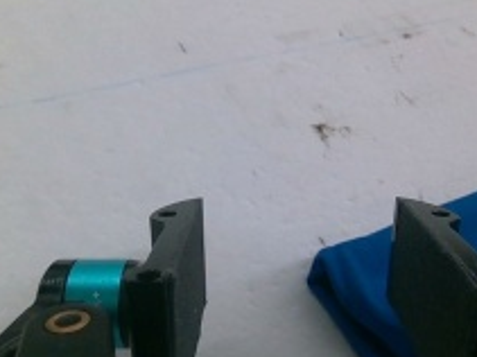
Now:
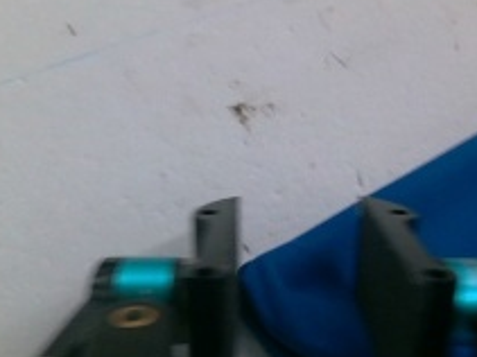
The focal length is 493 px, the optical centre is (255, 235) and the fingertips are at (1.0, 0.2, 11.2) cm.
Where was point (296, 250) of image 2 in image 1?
[369, 244]
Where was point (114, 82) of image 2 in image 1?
[216, 94]
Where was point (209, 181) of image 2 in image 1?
[292, 183]
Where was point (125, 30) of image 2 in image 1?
[227, 53]
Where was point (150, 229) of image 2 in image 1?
[242, 215]
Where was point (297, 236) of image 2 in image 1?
[367, 234]
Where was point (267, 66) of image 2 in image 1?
[345, 96]
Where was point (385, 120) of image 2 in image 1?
[445, 152]
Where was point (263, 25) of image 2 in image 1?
[343, 63]
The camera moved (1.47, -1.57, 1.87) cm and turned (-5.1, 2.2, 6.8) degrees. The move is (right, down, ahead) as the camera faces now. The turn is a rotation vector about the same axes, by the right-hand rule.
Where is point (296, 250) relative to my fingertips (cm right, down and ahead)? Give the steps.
In image 1: (369, 244)
Lens distortion: small
With the camera's turn undone = (369, 244) rotated by (5.1, -2.2, -6.8) degrees = (347, 188)
Disparity in y = 188 - 250 = -62 px
Pixels from centre = 188 - 235 = -47 px
Depth = (focal length * move down - pixels from centre * move ahead) / disparity = (493 * (-1.57) - (-47) * 1.87) / (-62) = (-774.01 - (-87.89)) / (-62) = -686.12 / (-62) = 11.1 cm
Right of the camera = (x - centre x) * depth / focal length = (296 - 255) * 11.1 / 493 = 0.9 cm
Down from the camera = (y - centre y) * depth / focal length = (250 - 235) * 11.1 / 493 = 0.3 cm
Offset = (right, down, depth) - fingertips = (0.9, 0.3, 11.1) - (1.0, 0.2, 11.2) = (-0.1, 0.1, -0.1) cm
If I closed now, would that point be between the fingertips? yes
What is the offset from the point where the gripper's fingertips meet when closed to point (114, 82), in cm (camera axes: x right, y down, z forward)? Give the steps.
In image 1: (216, 94)
Lens distortion: small
With the camera's turn undone = (216, 94) rotated by (5.1, -2.2, -6.8) degrees = (176, 52)
Disparity in x = 176 - 114 = 62 px
Pixels from centre = 176 - 255 = -79 px
Depth = (focal length * move right - pixels from centre * move ahead) / disparity = (493 * 1.47 - (-79) * 1.87) / 62 = (724.71 - (-147.73)) / 62 = 872.44 / 62 = 14.1 cm
Right of the camera = (x - centre x) * depth / focal length = (114 - 255) * 14.1 / 493 = -4.0 cm
Down from the camera = (y - centre y) * depth / focal length = (82 - 235) * 14.1 / 493 = -4.4 cm
Offset = (right, down, depth) - fingertips = (-4.0, -4.4, 14.1) - (1.0, 0.2, 11.2) = (-5.0, -4.6, 2.9) cm
If I closed now, would that point be between the fingertips? no
